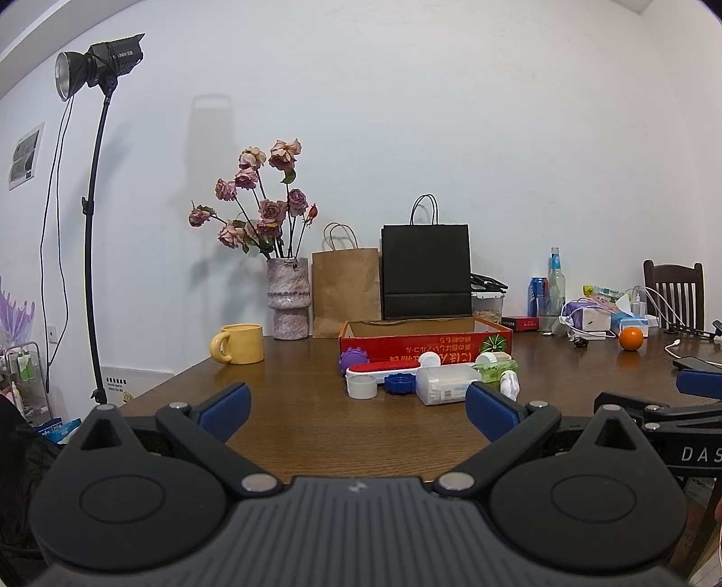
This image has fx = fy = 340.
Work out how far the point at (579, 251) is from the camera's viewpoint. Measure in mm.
1026 millimeters

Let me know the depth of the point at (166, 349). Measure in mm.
1113 millimeters

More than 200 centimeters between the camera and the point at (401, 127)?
no

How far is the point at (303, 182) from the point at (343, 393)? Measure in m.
0.772 meters

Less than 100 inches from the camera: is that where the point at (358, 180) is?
yes

